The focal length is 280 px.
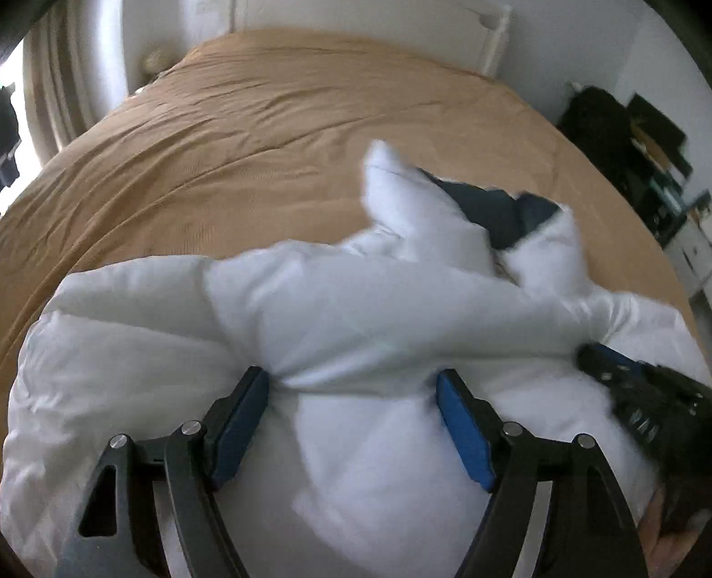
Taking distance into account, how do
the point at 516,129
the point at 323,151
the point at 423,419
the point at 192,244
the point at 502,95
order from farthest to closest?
the point at 502,95 > the point at 516,129 > the point at 323,151 > the point at 192,244 > the point at 423,419

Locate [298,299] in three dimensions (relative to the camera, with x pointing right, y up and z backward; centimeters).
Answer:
(-2.2, -0.4, -10.4)

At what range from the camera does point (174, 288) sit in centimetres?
10.1

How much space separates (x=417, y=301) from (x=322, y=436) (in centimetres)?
6.4

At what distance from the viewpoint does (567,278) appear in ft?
0.405

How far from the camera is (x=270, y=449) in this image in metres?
0.092

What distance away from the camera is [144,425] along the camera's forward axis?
7.3 cm

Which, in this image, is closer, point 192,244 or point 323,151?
point 192,244

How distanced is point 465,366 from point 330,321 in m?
0.061

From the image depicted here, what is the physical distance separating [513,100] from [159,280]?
1205 mm

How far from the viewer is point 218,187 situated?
0.208 meters

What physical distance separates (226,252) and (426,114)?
412mm

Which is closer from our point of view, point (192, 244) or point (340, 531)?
point (340, 531)

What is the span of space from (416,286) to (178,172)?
0.817ft

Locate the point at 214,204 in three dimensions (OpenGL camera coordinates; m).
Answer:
(-0.113, 0.069, -0.196)

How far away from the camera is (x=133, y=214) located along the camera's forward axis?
17.5 centimetres

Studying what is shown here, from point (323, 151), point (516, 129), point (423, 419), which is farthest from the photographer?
point (516, 129)

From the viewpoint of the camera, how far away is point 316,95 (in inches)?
14.94

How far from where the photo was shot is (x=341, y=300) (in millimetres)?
103

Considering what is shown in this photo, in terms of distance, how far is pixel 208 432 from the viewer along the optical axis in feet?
0.210

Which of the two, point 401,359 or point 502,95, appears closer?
point 401,359

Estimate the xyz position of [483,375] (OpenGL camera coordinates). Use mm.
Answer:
(55, -37, -108)

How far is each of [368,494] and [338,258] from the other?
0.092m
